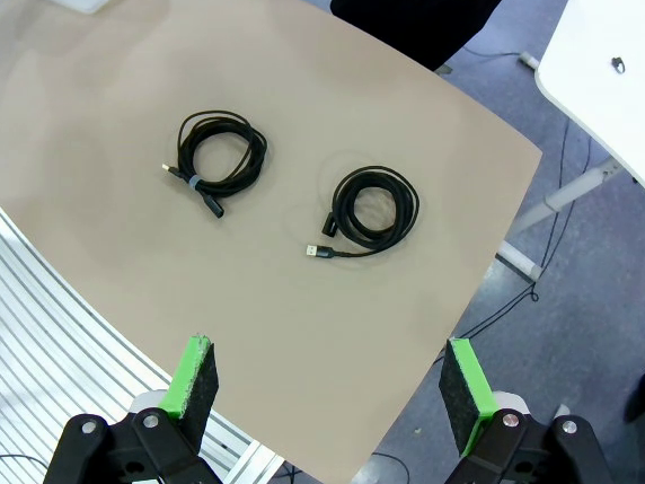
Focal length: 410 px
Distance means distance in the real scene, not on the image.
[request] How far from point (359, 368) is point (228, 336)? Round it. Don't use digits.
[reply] seventeen centimetres
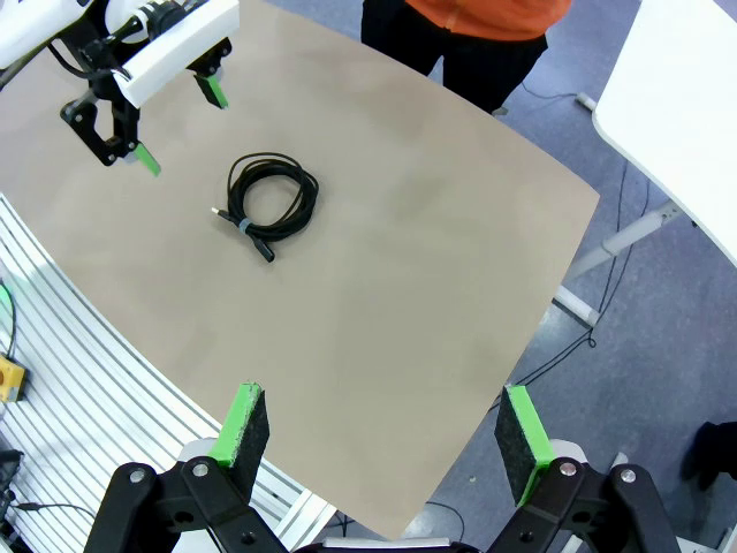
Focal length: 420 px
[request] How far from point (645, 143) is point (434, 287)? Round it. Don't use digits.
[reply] fifty-three centimetres
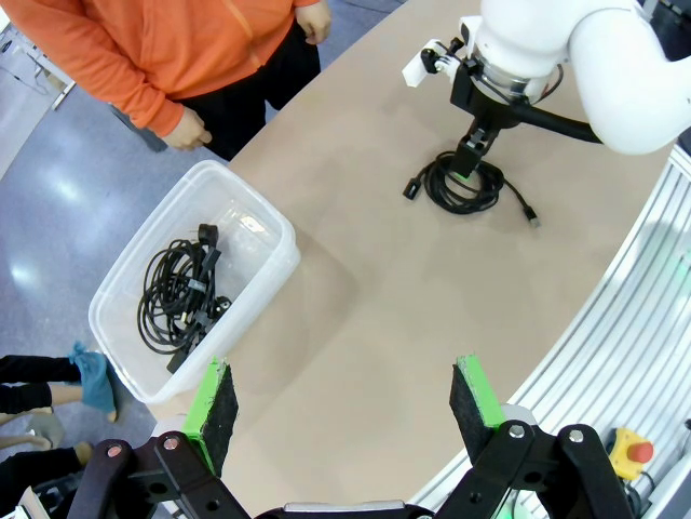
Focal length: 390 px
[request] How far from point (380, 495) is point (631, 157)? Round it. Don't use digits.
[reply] sixty-seven centimetres
